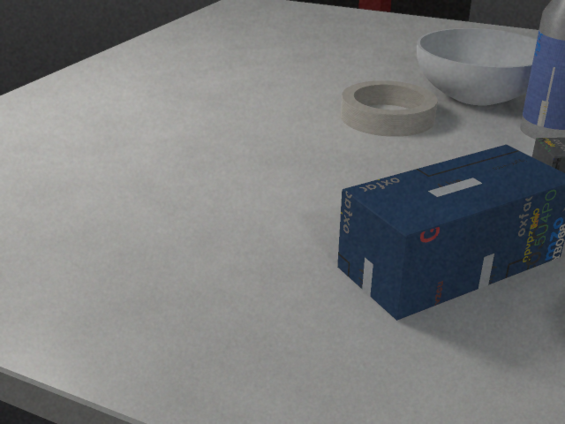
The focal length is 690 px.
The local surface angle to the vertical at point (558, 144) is 90°.
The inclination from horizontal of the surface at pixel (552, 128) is 89°.
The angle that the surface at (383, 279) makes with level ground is 90°.
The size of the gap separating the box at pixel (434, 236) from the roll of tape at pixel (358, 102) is 16.8 cm.
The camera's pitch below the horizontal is 30°.
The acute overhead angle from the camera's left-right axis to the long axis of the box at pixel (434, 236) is 30°.
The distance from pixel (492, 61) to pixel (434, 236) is 48.3 cm.
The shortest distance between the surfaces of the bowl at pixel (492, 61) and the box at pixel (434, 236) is 20.7 cm.
